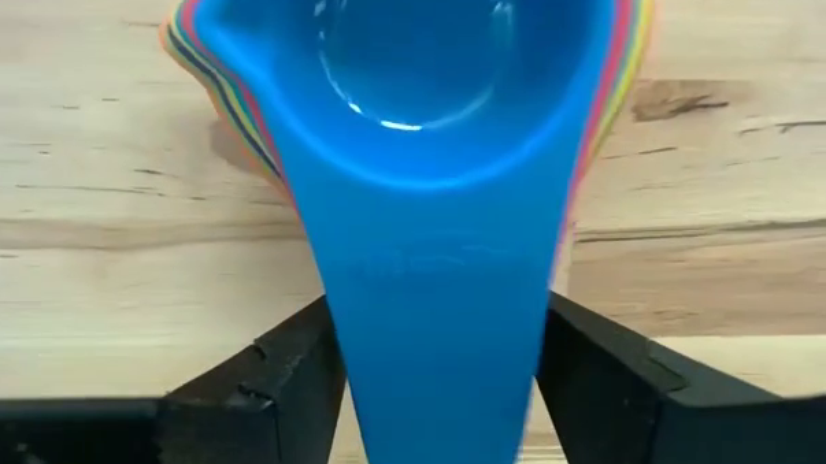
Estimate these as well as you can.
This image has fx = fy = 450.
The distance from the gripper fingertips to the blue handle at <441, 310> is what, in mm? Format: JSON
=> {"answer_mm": 33}
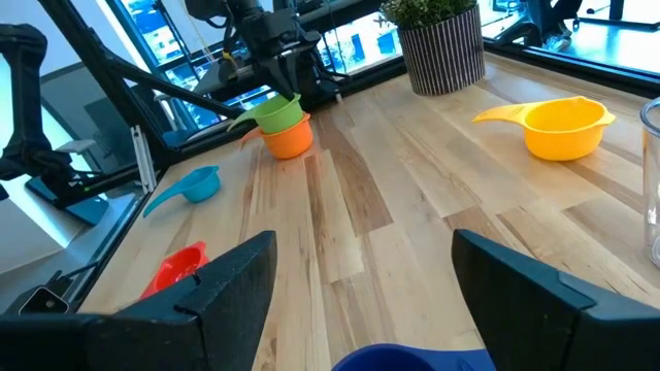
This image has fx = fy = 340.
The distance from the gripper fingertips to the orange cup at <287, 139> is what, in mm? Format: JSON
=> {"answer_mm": 448}
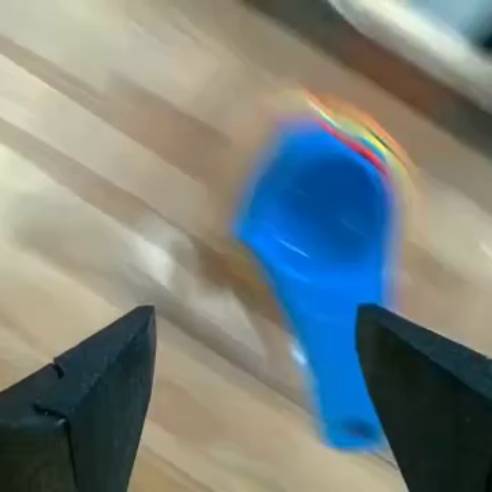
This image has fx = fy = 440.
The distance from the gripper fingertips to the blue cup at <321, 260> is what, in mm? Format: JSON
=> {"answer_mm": 131}
